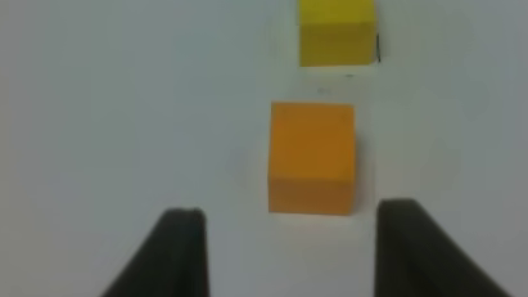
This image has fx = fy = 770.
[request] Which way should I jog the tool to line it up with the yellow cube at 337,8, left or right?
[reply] Right for the yellow cube at 337,8.
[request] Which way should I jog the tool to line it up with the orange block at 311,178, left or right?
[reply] Right for the orange block at 311,178.
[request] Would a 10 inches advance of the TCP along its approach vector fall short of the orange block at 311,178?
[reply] no
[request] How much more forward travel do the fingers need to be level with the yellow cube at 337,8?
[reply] 29.0 centimeters forward.
